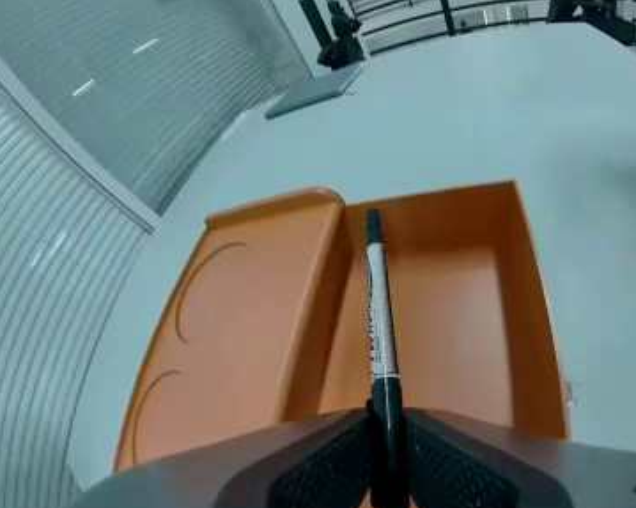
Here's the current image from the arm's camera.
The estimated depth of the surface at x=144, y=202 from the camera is 63.6 cm.
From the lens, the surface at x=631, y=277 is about 9.9 cm away.
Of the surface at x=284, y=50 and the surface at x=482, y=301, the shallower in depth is the surface at x=482, y=301.
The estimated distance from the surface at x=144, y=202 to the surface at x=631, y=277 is 83.8 cm.
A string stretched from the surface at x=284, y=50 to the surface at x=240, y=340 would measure 138.1 cm.
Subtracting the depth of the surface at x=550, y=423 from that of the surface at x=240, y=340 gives 8.4 cm.
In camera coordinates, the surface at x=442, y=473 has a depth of 6.1 cm.
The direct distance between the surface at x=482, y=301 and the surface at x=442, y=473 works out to 11.8 cm.
